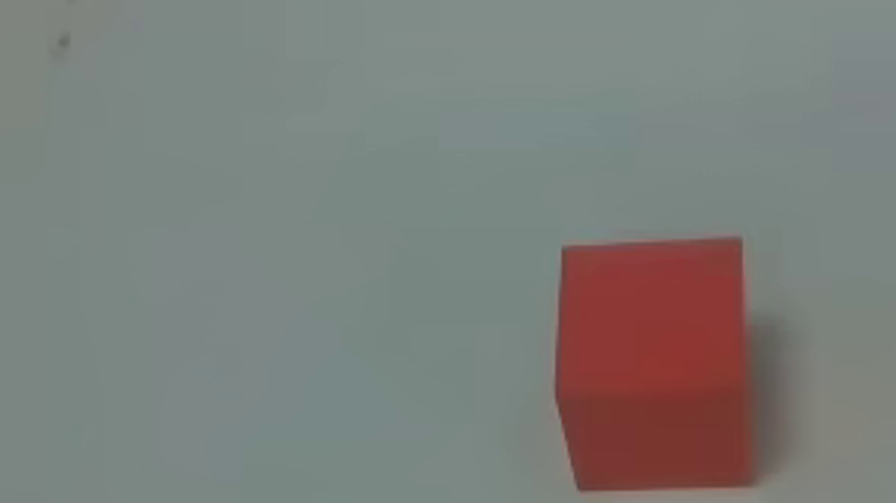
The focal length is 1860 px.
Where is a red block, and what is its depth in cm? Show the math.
Position in the image: (655, 366)
Endpoints: (647, 244), (660, 489)
Span in pixels = sqrt((660 - 647)^2 + (489 - 244)^2) = 245 px
True span ≈ 5.5 cm
Distance = focal length * true span / span in pixels = 1860 * 5.5 / 245 = 41.8 cm
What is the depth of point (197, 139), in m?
0.520
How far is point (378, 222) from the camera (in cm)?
48.9
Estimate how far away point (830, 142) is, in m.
0.481
